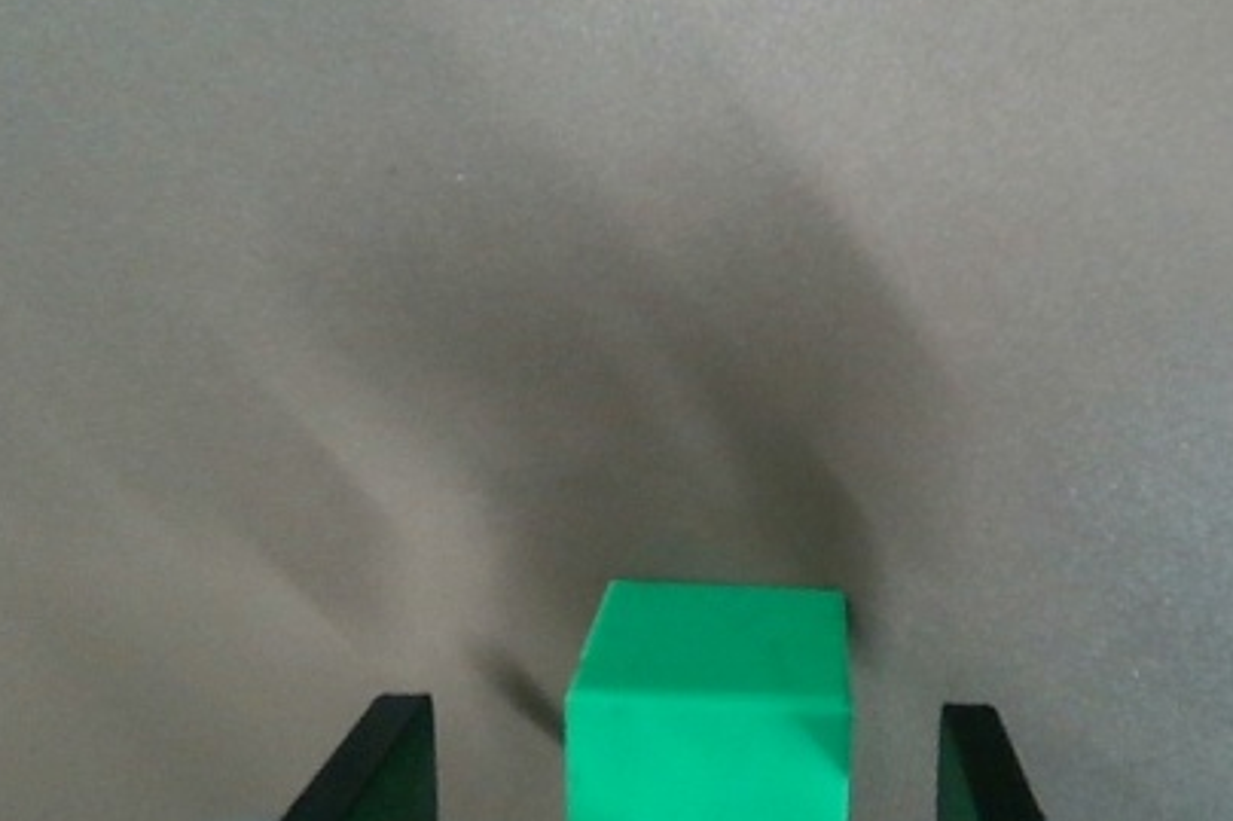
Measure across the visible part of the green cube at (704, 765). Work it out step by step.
True size ≈ 3.2 cm
Edges: (566, 760), (849, 772)
Size in pixels = sqrt((849 - 566)^2 + (772 - 760)^2) = 283 px
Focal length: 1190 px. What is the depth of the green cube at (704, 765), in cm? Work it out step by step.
Depth = focal length * true size / size in pixels = 1190 * 3.2 / 283 = 13.5 cm
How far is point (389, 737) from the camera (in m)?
0.142
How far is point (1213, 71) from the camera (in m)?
0.149
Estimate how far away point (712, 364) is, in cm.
15.9
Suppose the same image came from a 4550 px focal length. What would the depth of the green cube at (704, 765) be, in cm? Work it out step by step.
Depth = focal length * true size / size in pixels = 4550 * 3.2 / 283 = 51.4 cm
